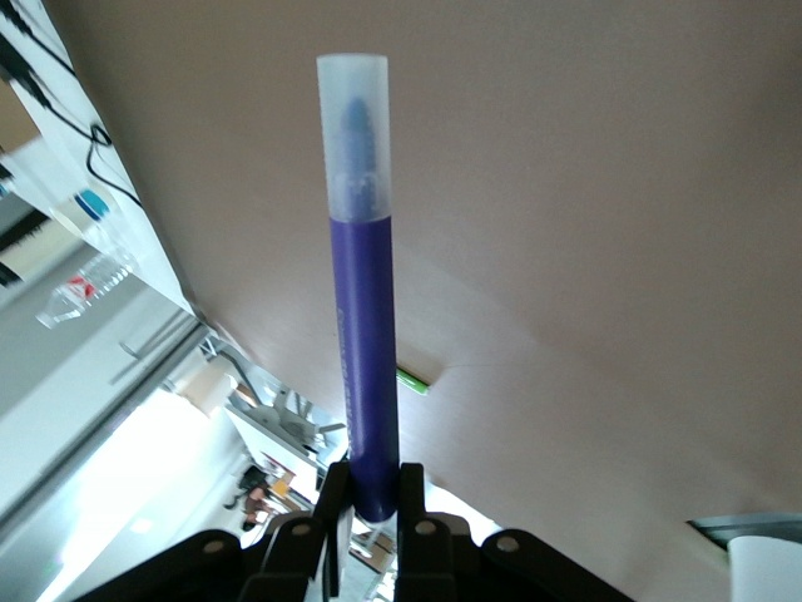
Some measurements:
the purple pen at (364, 327) span ... 0.128 m
gripper opening for the purple pen at (364, 327) ... 0.015 m
more remote of the purple pen at (364, 327) and the green pen at (414, 380) ... The green pen
